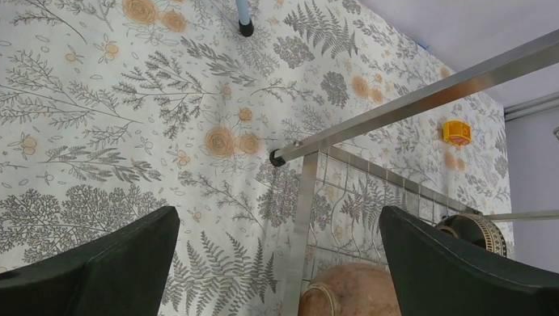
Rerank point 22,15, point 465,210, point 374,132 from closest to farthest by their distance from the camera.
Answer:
point 22,15, point 374,132, point 465,210

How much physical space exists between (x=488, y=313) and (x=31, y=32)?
428mm

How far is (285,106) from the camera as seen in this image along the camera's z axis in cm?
49.7

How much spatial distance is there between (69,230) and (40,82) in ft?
0.482

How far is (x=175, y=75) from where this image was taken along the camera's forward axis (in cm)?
41.7

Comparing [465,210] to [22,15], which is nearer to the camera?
[22,15]

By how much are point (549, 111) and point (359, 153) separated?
623 millimetres

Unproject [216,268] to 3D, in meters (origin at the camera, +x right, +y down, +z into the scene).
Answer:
(-0.071, 0.125, 0.390)

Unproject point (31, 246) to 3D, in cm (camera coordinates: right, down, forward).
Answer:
(-21.9, 7.8, 30.6)

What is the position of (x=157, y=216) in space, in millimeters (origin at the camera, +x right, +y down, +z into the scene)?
(-45, 21, 127)

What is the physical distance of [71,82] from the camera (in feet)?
1.165

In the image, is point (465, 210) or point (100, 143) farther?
point (465, 210)

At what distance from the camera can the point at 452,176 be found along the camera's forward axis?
2.257ft

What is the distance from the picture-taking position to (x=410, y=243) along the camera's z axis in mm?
114

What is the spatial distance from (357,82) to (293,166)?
218 millimetres

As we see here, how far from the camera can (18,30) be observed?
340 millimetres

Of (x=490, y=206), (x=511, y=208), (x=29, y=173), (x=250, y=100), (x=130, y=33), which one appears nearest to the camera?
(x=29, y=173)

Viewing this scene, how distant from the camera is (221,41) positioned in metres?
0.465

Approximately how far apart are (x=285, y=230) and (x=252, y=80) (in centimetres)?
20.7

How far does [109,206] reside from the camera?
34.7cm

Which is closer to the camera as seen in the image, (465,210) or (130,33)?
(130,33)

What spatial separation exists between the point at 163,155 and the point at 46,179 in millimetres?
111

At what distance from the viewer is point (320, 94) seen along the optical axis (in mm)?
542
